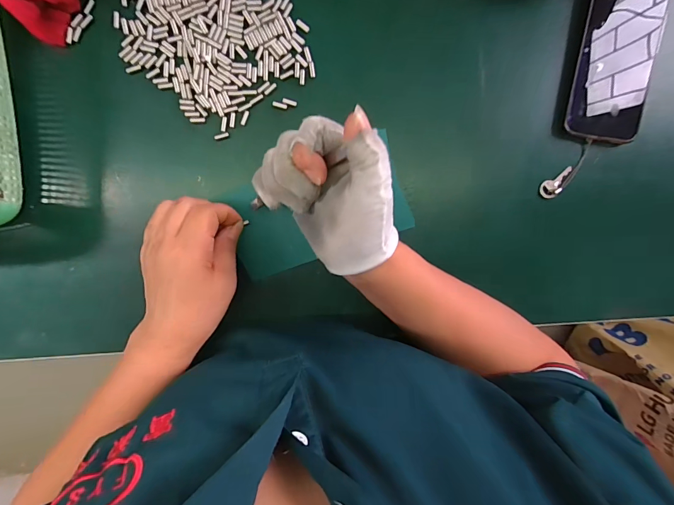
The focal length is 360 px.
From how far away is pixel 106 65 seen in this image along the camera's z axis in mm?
327

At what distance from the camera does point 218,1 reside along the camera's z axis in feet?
1.053

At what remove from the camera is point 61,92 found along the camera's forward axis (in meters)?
0.338

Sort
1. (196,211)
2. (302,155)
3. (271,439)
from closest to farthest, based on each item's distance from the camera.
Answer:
(271,439), (302,155), (196,211)

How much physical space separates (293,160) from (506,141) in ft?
0.765

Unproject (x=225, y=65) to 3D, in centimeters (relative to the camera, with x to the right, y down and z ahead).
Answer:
(-10.1, -17.0, 32.8)

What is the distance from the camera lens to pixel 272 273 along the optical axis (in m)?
0.361

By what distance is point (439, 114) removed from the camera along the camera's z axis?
366 millimetres

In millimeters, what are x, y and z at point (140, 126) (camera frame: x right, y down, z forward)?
(-184, -118, 337)

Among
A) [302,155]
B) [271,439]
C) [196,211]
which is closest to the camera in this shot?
[271,439]

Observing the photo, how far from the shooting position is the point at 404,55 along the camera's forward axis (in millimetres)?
351

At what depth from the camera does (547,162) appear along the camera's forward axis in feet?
1.166

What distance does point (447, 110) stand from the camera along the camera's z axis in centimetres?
36.3

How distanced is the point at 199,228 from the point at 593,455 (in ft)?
0.997

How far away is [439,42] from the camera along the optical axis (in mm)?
349

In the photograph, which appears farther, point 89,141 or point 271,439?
point 89,141

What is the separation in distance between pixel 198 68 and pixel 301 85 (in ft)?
0.308

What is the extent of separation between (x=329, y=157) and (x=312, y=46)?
0.483 ft

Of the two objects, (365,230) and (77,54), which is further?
(77,54)

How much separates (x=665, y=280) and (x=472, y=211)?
0.669 ft

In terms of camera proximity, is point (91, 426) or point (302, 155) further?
point (91, 426)

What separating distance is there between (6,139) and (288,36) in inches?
10.11

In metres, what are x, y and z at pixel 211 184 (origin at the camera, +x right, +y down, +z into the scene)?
(-0.120, -0.066, 0.345)
